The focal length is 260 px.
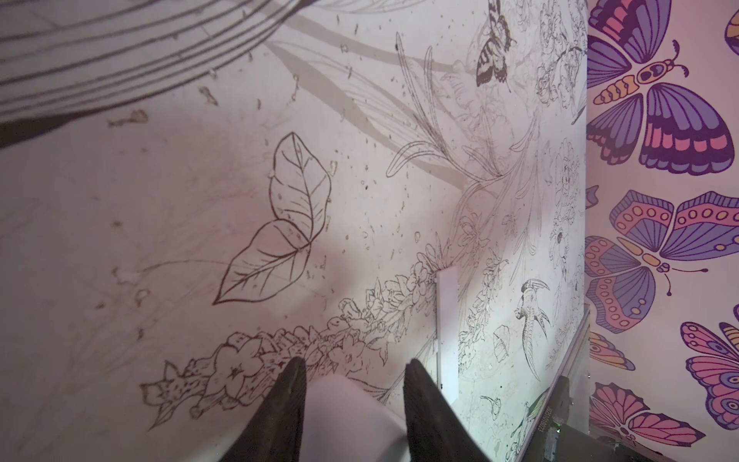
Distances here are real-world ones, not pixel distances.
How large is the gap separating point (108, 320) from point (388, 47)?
0.516ft

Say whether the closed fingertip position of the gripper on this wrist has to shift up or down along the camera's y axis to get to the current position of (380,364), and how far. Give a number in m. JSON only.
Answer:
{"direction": "down", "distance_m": 0.022}

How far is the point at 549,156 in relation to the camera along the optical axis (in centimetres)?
32.2

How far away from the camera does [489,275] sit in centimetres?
23.0

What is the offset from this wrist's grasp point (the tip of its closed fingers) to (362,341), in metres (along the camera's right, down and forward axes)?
(0.003, 0.006, 0.040)

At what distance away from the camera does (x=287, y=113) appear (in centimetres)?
10.3

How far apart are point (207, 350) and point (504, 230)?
25.1 cm

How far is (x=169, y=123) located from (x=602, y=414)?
0.889 metres

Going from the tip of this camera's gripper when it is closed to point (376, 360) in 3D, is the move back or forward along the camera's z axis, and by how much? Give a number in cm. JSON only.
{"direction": "forward", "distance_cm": 4.8}

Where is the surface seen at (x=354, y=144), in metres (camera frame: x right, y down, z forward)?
(-0.001, -0.037, 0.126)

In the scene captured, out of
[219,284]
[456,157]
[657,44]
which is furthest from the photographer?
[657,44]

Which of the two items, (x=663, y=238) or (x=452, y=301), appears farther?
(x=663, y=238)

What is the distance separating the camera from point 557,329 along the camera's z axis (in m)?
0.390

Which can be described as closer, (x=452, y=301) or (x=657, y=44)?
(x=452, y=301)

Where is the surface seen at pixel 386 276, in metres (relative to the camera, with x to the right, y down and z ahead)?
(0.017, 0.026, 0.144)

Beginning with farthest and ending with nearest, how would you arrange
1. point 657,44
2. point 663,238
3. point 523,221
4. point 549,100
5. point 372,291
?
point 663,238, point 657,44, point 549,100, point 523,221, point 372,291

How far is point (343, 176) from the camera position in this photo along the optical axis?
12.2 centimetres

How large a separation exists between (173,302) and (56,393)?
0.031m

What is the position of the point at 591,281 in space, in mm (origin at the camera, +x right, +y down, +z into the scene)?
(479, 103, 527)

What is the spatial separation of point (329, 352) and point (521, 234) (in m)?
0.247

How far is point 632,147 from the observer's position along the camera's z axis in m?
0.439

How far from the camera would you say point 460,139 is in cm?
18.7

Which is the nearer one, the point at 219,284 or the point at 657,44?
the point at 219,284

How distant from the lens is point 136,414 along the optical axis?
7.8 cm

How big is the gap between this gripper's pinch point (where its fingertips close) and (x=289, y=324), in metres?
0.034

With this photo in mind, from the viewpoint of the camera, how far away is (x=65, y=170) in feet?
0.217

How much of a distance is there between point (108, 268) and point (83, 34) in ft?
0.190
